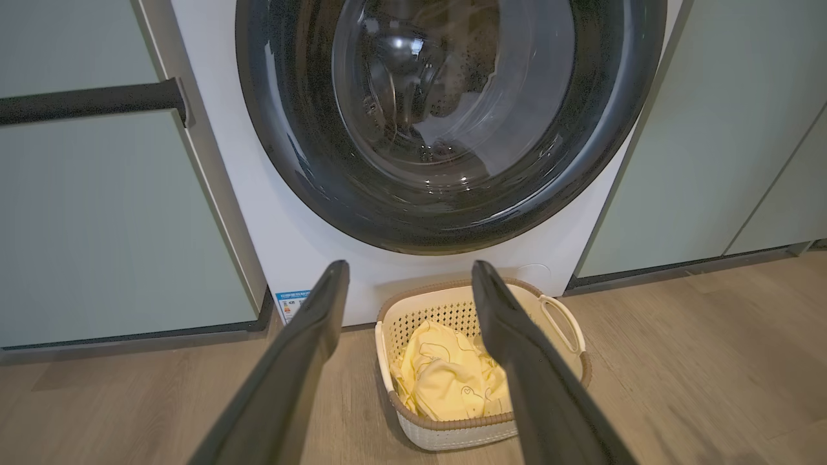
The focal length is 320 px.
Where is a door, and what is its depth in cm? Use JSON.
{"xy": [311, 162], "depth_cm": 39.1}
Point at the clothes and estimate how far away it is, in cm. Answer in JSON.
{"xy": [446, 378], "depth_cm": 46.6}
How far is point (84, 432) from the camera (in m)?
0.512
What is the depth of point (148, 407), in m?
0.551
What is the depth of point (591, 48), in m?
0.363
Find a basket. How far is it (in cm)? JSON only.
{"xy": [453, 436], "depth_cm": 41.6}
